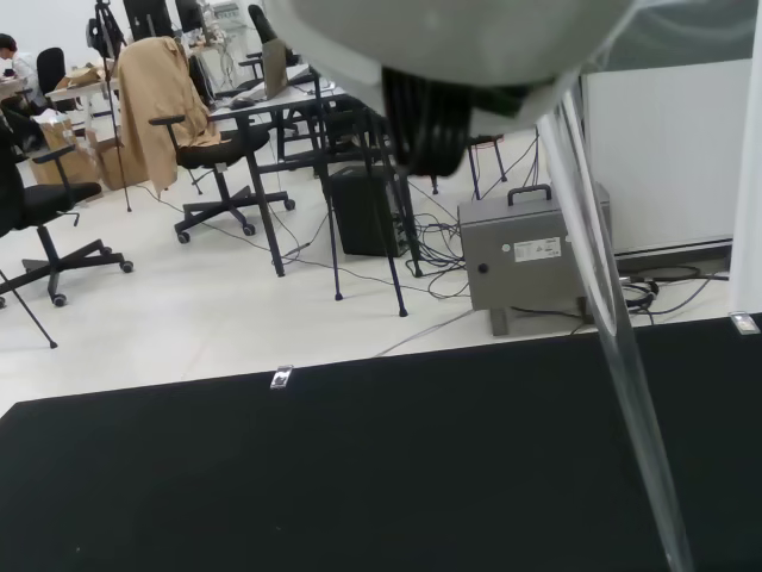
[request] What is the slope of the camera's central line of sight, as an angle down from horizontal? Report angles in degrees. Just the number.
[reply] 25
